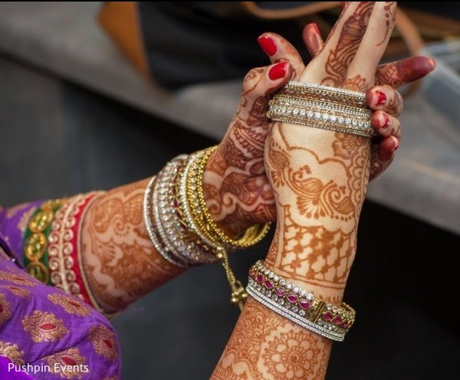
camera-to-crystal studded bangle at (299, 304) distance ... 707 mm.
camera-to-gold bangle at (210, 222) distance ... 824 mm.
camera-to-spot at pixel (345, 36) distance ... 734 mm.
